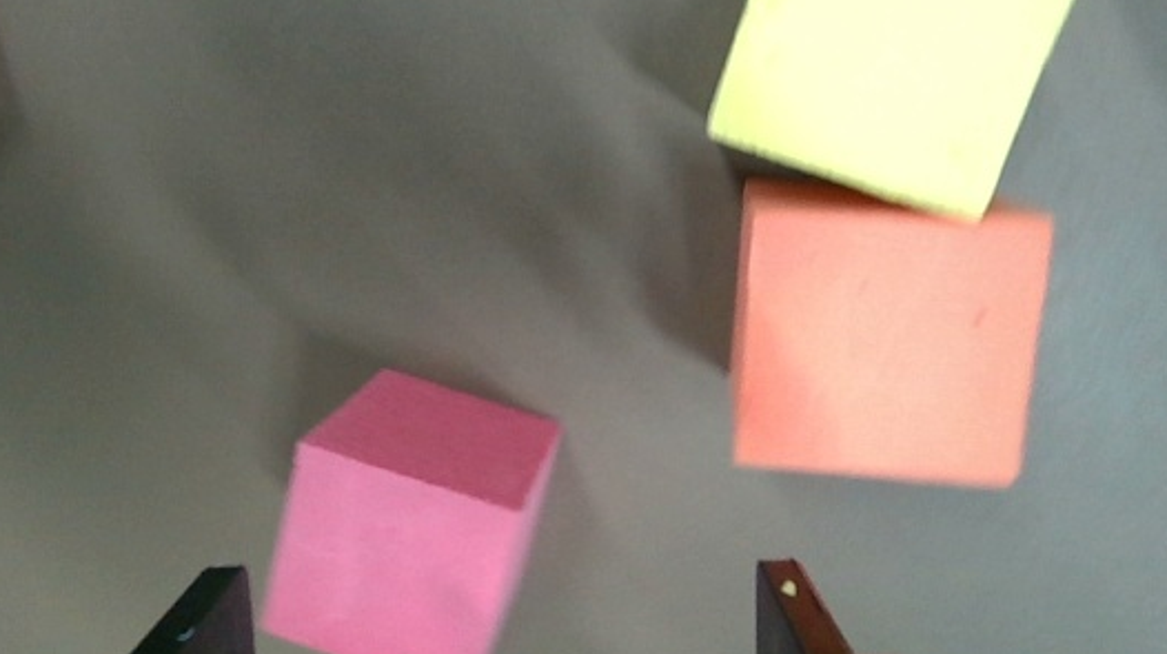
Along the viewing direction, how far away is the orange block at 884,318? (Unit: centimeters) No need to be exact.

18 centimeters.

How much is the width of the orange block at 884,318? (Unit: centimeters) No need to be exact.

6 centimeters.

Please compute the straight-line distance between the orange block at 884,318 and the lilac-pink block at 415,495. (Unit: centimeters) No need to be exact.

12 centimeters.

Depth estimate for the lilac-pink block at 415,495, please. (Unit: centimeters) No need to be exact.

21 centimeters.

